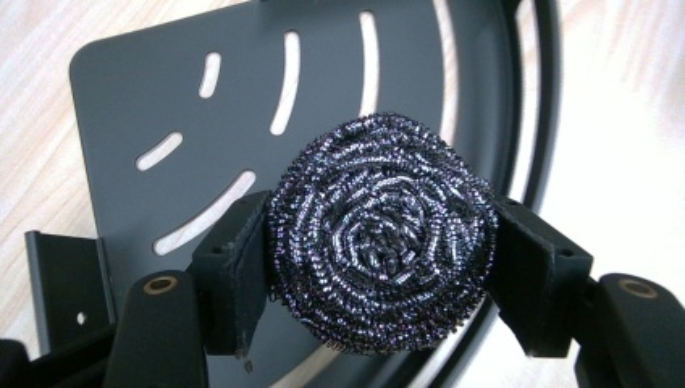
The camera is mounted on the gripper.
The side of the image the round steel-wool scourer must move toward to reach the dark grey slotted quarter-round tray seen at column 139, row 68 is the left.
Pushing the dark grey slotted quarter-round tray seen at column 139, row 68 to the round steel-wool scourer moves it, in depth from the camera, closer
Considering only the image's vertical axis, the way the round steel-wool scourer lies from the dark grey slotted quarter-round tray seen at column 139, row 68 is down.
